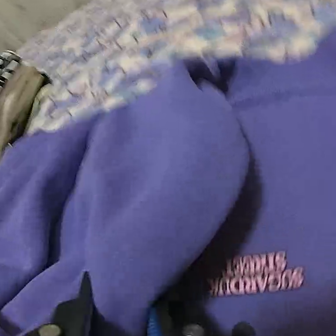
Compute the depth of the surface at 0,123 in camera coordinates. (in millimetres) Answer: 406
Order the surface at 159,256 and the surface at 57,124 by distance to the camera: which is closest? Answer: surface at 159,256
Estimate, in the real 3D scene, the distance from the surface at 57,124 to the surface at 190,245. (in millimetres) Answer: 357
camera to the surface at 237,217 longer than camera to the surface at 302,313? Answer: Yes.
I want to know how far the surface at 201,185 is from the camera. (in millimetres) Answer: 122
How far is the surface at 190,245 from where the picture was taken? (in millimetres) Answer: 110
Distance of the surface at 201,185 relative to the surface at 237,217? (in millimetres) Answer: 38
How far is it from the surface at 159,256 over to the surface at 302,313? (in millimetres) Answer: 75
